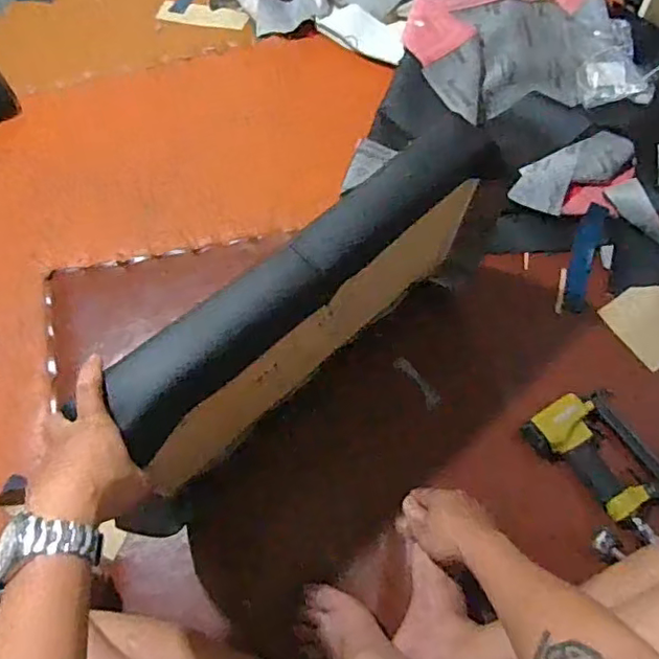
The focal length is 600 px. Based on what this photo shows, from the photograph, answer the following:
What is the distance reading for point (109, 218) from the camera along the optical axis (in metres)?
1.079

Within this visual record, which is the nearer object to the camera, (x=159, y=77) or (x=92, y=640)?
(x=92, y=640)

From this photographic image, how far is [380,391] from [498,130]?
55.0 cm

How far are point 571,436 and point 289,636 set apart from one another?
1.508ft

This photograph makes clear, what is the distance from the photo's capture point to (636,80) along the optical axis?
1.067 m

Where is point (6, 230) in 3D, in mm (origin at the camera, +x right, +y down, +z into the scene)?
(-564, -175, 1061)

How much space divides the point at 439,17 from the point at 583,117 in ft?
1.092

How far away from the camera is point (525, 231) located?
981 mm

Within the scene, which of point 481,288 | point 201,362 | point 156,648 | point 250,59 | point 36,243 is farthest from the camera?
point 250,59

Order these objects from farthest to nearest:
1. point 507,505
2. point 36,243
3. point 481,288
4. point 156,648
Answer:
point 36,243, point 481,288, point 507,505, point 156,648

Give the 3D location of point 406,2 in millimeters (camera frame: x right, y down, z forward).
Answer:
(160, -679, 1211)

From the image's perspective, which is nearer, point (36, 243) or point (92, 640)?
point (92, 640)

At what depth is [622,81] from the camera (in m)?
1.074

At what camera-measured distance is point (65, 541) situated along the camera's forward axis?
0.422 metres

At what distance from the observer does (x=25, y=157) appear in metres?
1.127

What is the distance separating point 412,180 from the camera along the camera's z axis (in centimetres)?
65.5

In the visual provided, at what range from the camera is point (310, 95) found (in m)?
1.145

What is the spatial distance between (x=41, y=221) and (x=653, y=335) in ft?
3.416

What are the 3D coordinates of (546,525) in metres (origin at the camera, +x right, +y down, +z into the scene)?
(0.290, 0.261, 0.811)

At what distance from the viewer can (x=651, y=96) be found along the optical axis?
1060mm

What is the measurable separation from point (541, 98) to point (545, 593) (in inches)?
35.39

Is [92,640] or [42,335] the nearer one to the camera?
[92,640]

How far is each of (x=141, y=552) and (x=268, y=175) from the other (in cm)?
64.4
